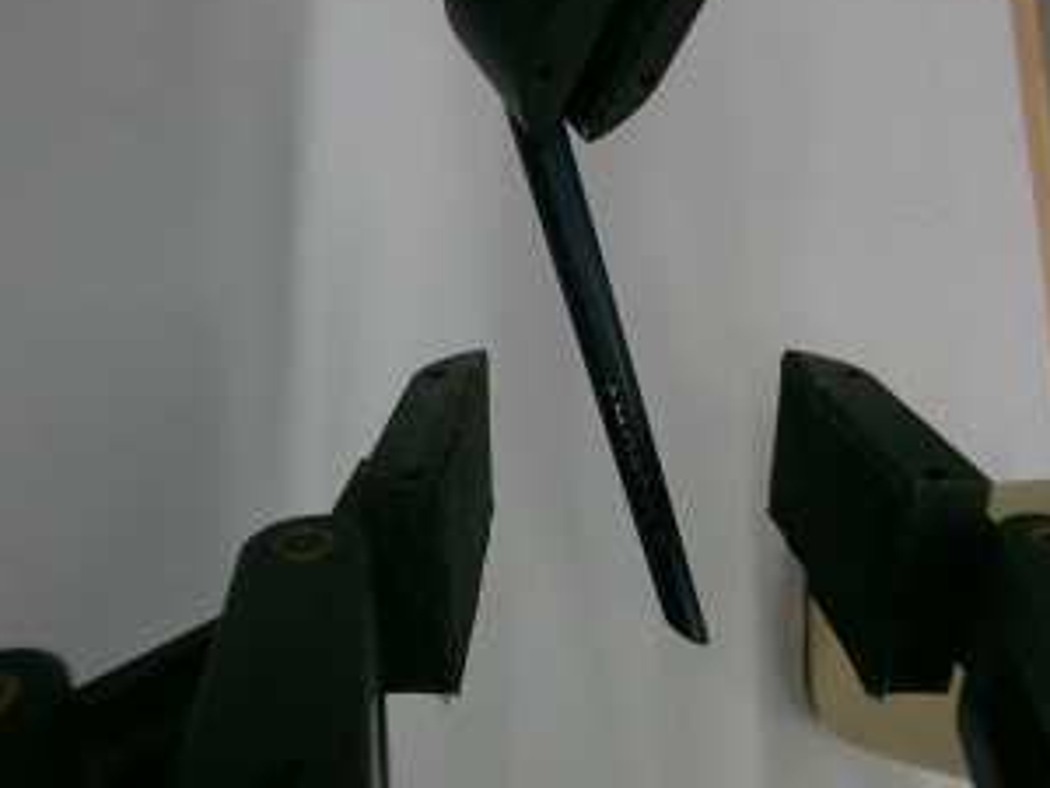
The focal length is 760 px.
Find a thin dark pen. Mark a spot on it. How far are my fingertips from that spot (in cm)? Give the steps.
Where the fingertips would meet: at (629, 411), depth ≈ 11.2 cm
Thin dark pen: at (547, 155), depth ≈ 10.9 cm
Ahead = object depth − fingertip depth = 10.9 − 11.2 = -0.3 cm
Right of the fingertips ≈ -1.2 cm
Down from the fingertips ≈ -3.7 cm
Distance = √(ahead² + right² + down²) = √((-0.3)² + (-1.2)² + (-3.7)²) = 3.9 cm
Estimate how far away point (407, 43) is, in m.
0.201
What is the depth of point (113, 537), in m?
0.143
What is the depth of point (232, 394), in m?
0.160
